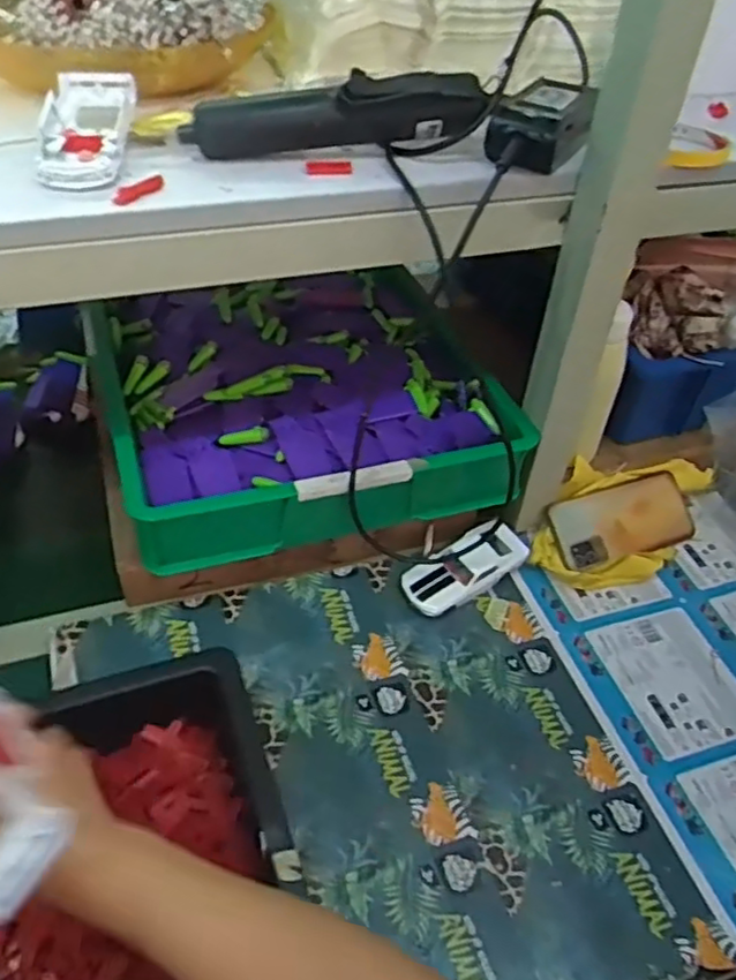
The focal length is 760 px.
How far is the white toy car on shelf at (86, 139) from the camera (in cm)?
52.8
